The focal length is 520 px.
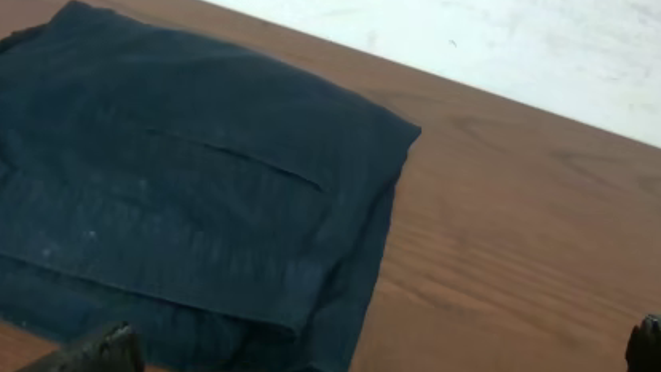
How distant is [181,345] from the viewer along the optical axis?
0.246 m

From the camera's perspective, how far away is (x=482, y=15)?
52.9 cm

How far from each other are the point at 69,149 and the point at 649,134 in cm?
57.8

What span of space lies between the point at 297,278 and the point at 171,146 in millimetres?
107

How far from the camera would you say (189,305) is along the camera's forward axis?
245mm

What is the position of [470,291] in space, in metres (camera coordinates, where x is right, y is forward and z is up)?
(0.090, 0.329, -0.068)

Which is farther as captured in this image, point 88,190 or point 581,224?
point 581,224

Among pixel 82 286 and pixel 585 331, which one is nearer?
pixel 82 286

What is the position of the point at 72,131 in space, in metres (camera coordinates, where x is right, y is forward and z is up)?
(-0.137, 0.292, 0.030)

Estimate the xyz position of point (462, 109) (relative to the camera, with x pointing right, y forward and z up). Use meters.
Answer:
(0.138, 0.526, 0.080)

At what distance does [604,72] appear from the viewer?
0.535 metres

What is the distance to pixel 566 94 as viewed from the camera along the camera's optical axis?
55.8 cm

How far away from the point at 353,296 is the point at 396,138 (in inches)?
5.27

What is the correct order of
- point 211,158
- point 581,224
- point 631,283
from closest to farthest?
point 211,158 < point 631,283 < point 581,224

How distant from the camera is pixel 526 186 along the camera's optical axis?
44.0 cm

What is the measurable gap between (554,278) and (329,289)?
0.569 feet

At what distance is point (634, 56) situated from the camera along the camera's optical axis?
51.8 cm

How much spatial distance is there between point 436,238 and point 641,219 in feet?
0.721

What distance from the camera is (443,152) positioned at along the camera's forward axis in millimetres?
453

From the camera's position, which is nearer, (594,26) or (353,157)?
(353,157)

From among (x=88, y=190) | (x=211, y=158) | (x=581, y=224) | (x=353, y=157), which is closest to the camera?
(x=88, y=190)

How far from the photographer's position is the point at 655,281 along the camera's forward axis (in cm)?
37.6

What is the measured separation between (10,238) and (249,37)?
34.8 centimetres
